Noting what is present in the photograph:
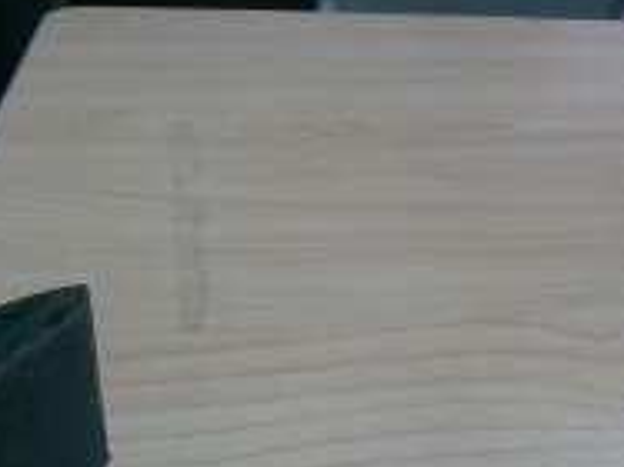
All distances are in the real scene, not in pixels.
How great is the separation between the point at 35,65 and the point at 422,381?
0.967 feet

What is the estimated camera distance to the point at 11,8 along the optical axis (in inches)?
52.71

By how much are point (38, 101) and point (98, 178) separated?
8.6 centimetres

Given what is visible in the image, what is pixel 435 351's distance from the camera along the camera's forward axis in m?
0.204

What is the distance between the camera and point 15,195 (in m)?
0.275

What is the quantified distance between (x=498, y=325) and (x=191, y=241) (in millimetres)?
107

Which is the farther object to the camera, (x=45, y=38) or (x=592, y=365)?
(x=45, y=38)

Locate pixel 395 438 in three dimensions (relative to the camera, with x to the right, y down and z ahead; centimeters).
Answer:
(2.1, 5.1, 17.4)

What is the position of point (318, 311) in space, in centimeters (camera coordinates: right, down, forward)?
(0.2, 2.4, 21.9)

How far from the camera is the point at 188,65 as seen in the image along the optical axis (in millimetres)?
404

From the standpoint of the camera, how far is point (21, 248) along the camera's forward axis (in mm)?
245

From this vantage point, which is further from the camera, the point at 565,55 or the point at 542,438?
the point at 565,55

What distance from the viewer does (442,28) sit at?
49.5cm

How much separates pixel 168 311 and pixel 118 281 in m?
0.023

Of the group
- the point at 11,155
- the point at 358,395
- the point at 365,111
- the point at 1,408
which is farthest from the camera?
the point at 365,111

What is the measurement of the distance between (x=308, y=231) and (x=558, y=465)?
0.408 feet

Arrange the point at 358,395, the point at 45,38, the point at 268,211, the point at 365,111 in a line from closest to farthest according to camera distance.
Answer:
the point at 358,395 < the point at 268,211 < the point at 365,111 < the point at 45,38

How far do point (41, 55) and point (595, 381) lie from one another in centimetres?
33.9

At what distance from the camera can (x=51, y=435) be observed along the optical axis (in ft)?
0.261

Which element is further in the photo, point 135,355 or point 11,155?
point 11,155

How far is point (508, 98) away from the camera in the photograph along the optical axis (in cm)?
38.4

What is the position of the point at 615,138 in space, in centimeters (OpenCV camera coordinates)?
(14.8, -4.6, 34.6)

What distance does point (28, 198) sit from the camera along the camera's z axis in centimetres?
27.4
